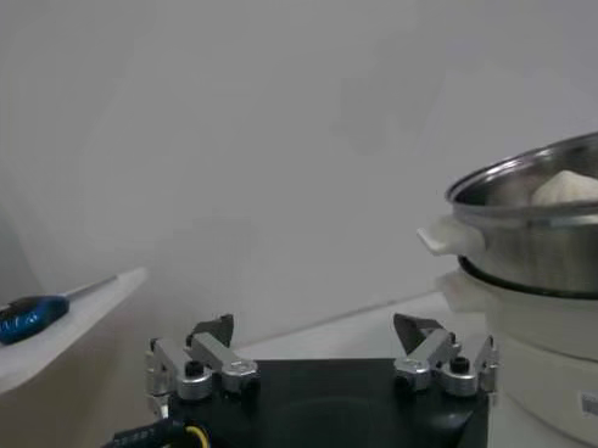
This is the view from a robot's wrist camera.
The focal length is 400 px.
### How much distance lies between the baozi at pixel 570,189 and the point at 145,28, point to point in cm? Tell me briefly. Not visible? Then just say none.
It's about 65.1cm.

